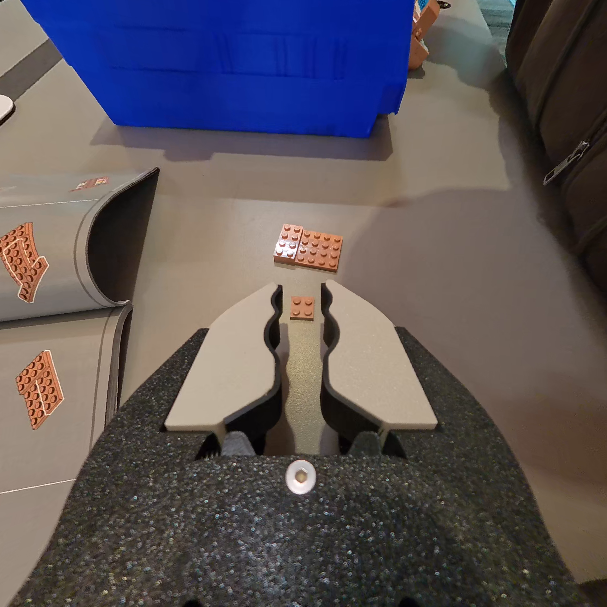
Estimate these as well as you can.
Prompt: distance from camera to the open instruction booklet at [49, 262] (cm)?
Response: approx. 13.7 cm

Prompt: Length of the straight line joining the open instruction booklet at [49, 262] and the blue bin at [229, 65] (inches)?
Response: approx. 7.9 in

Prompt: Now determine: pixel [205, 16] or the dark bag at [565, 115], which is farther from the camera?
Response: the dark bag at [565, 115]

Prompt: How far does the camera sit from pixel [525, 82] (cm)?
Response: approx. 25.7 cm

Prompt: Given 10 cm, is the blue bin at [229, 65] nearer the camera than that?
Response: no

